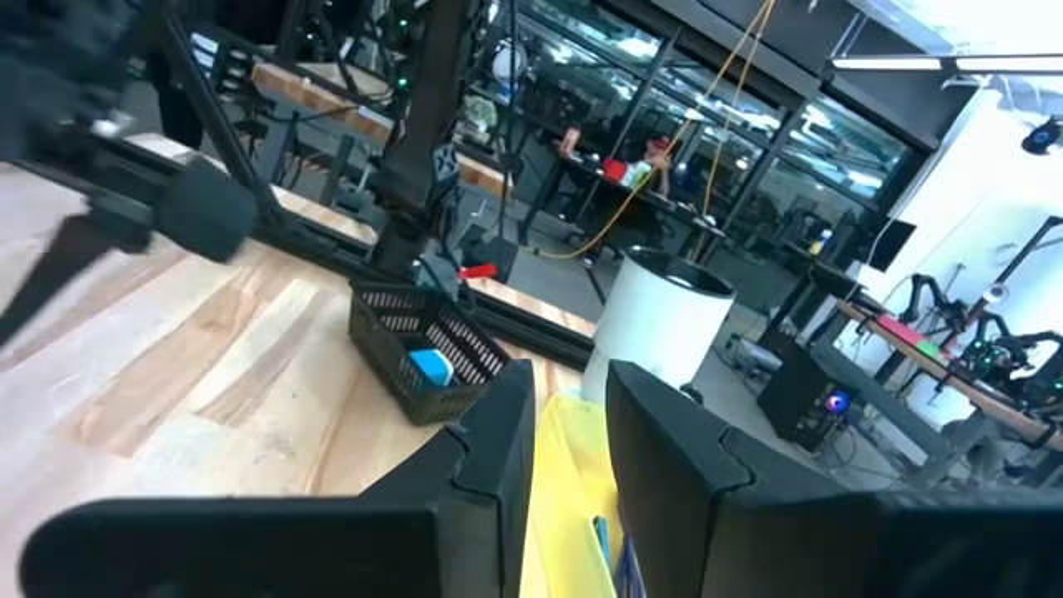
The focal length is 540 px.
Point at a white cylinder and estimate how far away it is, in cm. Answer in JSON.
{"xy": [670, 301], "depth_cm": 45.8}
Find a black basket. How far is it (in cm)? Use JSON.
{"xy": [407, 318], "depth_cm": 54.9}
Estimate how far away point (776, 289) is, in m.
4.526
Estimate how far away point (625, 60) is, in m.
3.998
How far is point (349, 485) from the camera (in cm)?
35.5
